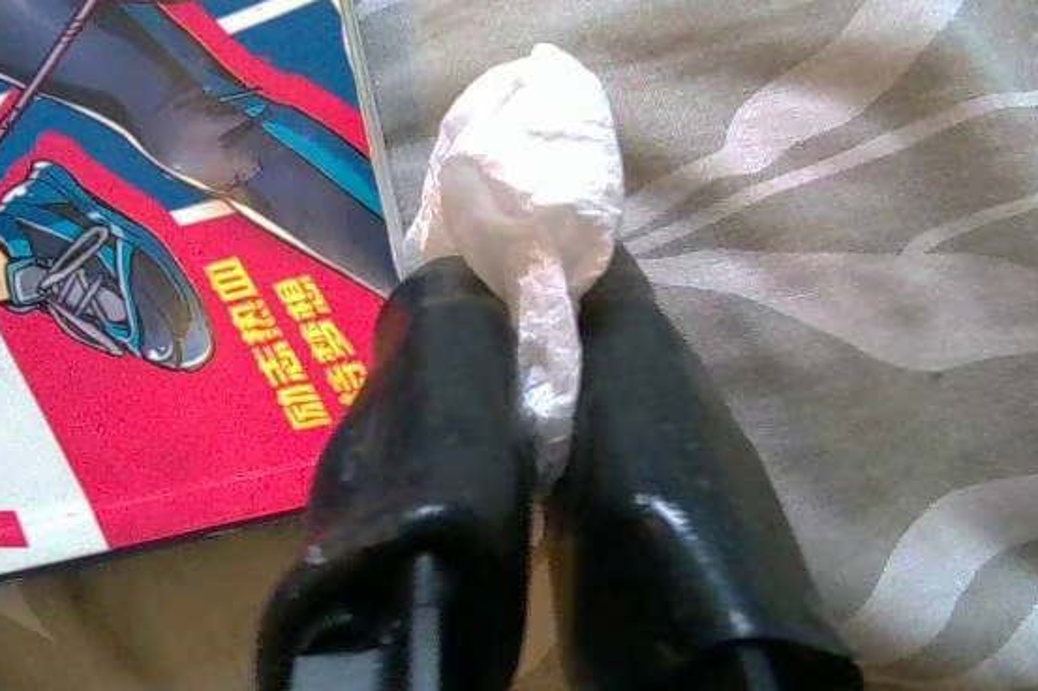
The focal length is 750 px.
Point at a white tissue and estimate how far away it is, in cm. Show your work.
Pixel: (522, 198)
Edge pixels: (406, 234), (598, 277)
Apparent span = √((598 - 406)² + (277 - 234)²) = 197 px
Actual span ≈ 2.5 cm
Depth = focal length · actual span / apparent span = 750 · 2.5 / 197 = 9.5 cm
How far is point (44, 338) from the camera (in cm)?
10.8
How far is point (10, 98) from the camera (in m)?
0.109
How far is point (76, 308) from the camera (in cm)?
10.8
